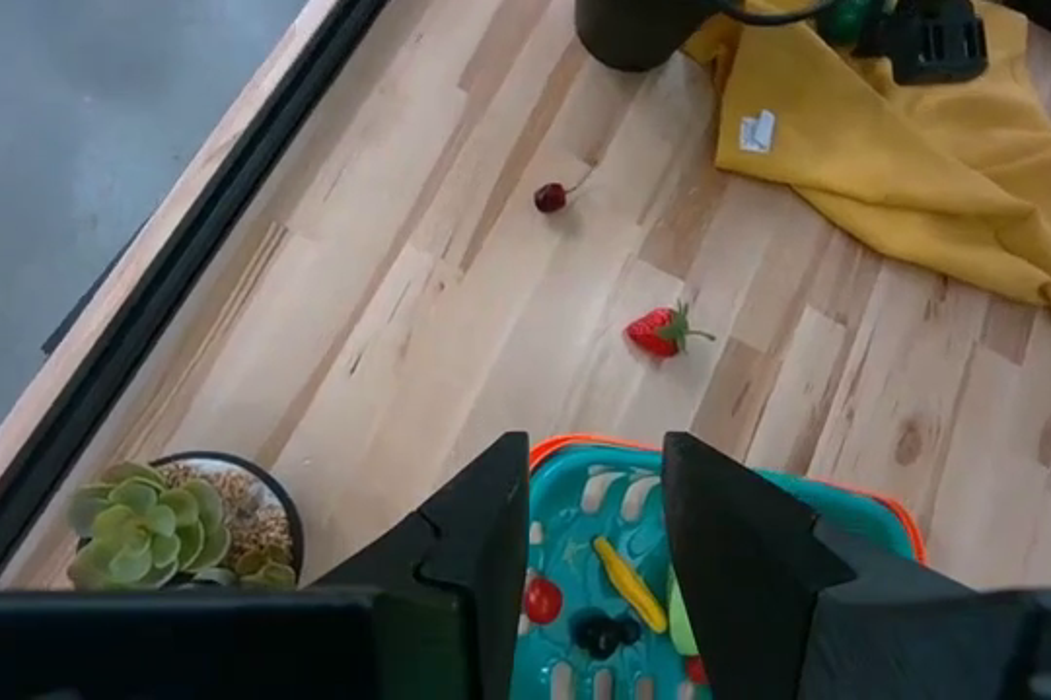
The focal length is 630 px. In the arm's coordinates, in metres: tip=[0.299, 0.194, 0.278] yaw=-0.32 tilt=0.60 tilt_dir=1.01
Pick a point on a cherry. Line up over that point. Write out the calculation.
Cherry: at (542, 595)
Going straight down, the gripper lands at: (491, 493)
Offset right in the image ≈ 0.029 m
Offset up in the image ≈ -0.059 m
Image right, in the arm's axes = (cos(yaw), sin(yaw)) = (cos(-0.32), sin(-0.32)) = (0.949, -0.315)
Image up, in the arm's axes = (-sin(yaw), cos(yaw)) = (0.315, 0.949)
Move = offset right * image right + offset up * image up = 0.029 * (0.949, -0.315) + (-0.059) * (0.315, 0.949) = (0.009, -0.065) m
Goal = tip + move = (0.299, 0.194) + (0.009, -0.065) = (0.308, 0.129) m
Length of the move = sqrt(0.009^2 + (-0.065)^2) = 0.066 m
Already lined up (within 0.02 m)? 0.066 >= 0.02, so no
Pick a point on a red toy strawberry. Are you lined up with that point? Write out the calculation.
Red toy strawberry: at (658, 331)
Going straight down, the gripper lands at: (491, 493)
Offset right in the image ≈ 0.102 m
Offset up in the image ≈ 0.099 m
Image right, in the arm's axes = (cos(yaw), sin(yaw)) = (cos(-0.32), sin(-0.32)) = (0.949, -0.315)
Image up, in the arm's axes = (-sin(yaw), cos(yaw)) = (0.315, 0.949)
Move = offset right * image right + offset up * image up = 0.102 * (0.949, -0.315) + 0.099 * (0.315, 0.949) = (0.128, 0.062) m
Goal = tip + move = (0.299, 0.194) + (0.128, 0.062) = (0.427, 0.256) m
Length of the move = sqrt(0.128^2 + 0.062^2) = 0.142 m
Lined up (within 0.02 m)? 0.142 >= 0.02, so no
